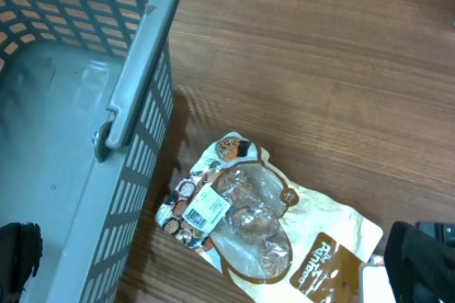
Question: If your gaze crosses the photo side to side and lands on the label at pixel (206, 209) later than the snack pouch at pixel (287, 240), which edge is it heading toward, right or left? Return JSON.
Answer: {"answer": "left"}

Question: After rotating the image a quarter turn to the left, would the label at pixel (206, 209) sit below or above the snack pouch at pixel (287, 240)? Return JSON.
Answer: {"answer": "below"}

